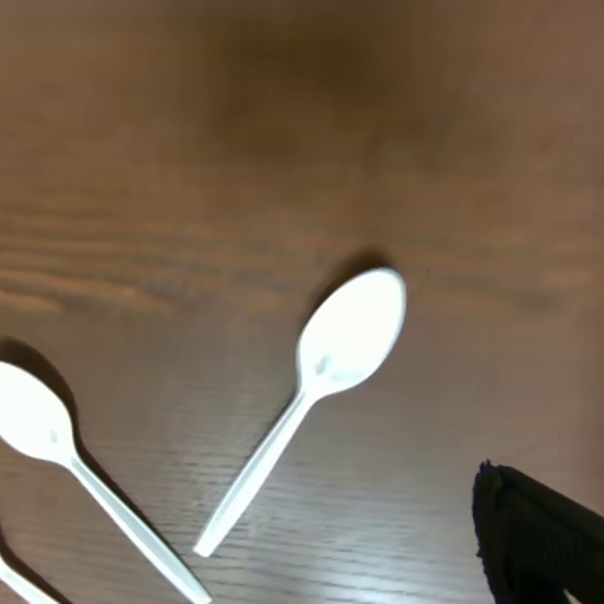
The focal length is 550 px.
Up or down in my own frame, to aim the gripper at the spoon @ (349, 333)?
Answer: down
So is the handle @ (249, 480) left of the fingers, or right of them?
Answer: right
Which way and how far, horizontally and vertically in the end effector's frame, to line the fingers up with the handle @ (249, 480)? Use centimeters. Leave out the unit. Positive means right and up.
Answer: (1.3, -12.7)
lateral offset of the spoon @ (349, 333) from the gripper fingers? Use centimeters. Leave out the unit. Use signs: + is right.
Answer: 5.8
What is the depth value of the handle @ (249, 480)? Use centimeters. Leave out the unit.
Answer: 27.1
